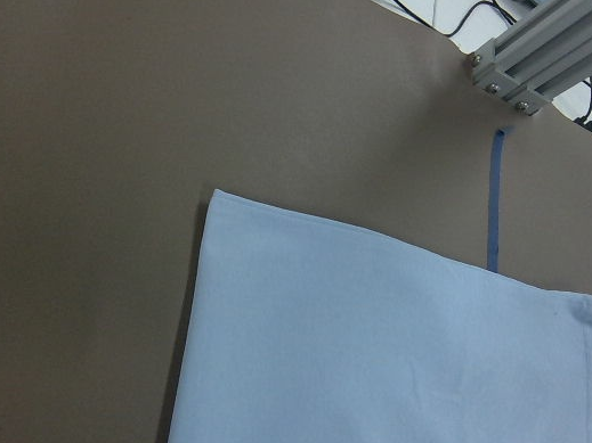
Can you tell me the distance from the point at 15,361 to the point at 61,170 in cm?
9.1

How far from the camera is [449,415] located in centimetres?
31.4

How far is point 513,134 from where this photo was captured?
1.413 feet

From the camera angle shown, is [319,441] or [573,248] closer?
[319,441]

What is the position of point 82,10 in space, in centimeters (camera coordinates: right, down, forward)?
(-11.5, -11.4, 29.1)

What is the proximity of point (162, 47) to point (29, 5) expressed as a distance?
2.73 inches

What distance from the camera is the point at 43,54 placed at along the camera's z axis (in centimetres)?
27.3

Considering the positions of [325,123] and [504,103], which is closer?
[325,123]

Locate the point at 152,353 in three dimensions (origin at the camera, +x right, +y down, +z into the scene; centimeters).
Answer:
(-6.8, 6.2, 24.9)

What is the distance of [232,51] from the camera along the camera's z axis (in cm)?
32.8

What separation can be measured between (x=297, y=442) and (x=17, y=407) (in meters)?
0.130

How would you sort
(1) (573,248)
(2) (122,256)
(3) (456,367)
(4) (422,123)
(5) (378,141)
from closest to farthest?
(2) (122,256) < (3) (456,367) < (5) (378,141) < (4) (422,123) < (1) (573,248)

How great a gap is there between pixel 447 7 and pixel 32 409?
1.984 feet

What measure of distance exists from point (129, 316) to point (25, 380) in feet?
0.165

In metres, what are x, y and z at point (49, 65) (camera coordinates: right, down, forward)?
(-0.125, -0.079, 0.272)

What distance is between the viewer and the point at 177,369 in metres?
0.252

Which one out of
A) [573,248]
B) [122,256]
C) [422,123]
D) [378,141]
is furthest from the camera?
[573,248]

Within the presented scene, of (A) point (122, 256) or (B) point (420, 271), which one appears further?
(B) point (420, 271)

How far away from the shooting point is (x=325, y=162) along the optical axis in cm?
33.4

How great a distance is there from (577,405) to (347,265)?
7.94 inches

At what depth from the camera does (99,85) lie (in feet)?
0.923

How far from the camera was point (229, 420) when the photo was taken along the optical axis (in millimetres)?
253

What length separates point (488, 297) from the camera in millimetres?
359
